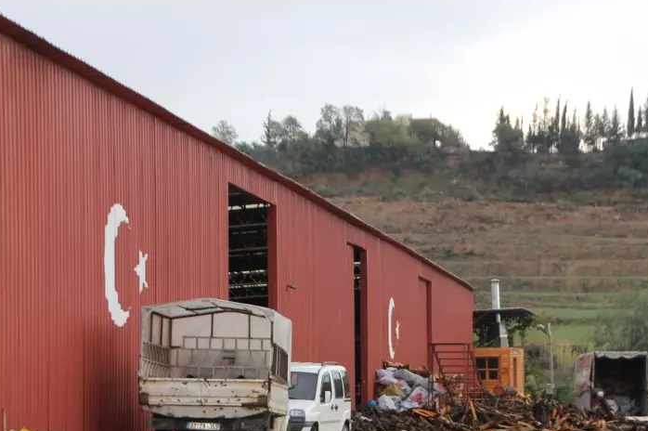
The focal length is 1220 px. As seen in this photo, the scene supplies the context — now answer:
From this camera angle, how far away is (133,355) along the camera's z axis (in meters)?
22.8

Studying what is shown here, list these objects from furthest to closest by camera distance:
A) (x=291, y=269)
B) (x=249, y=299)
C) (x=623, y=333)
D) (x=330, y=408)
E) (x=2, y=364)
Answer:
(x=623, y=333), (x=249, y=299), (x=291, y=269), (x=330, y=408), (x=2, y=364)

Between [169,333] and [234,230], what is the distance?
45.4 ft

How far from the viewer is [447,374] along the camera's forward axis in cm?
4917

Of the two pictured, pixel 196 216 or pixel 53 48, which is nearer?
pixel 53 48

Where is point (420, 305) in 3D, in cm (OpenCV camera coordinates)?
(396, 370, 5029)

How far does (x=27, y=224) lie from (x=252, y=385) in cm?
432

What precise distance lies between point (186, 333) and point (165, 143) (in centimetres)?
388

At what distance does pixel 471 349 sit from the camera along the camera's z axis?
50850 mm

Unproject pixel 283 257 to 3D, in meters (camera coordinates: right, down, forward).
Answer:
(-1.04, 1.09, 31.73)

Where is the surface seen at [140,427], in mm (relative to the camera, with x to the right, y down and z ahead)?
(-3439, 3989, 23122)

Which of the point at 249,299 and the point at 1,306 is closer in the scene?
the point at 1,306

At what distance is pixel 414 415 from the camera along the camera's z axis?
35.6 meters

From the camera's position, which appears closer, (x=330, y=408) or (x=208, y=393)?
(x=208, y=393)

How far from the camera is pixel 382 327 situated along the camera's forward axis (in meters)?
42.6

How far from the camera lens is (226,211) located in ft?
91.8

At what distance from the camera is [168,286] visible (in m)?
24.7

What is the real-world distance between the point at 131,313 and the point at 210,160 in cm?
548

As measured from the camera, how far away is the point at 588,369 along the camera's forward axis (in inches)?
1840

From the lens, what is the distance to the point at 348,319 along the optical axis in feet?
127

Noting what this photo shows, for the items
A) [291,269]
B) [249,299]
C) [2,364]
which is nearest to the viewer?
[2,364]

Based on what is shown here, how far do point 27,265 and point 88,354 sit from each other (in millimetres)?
2604

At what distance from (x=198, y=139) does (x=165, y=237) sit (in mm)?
2950
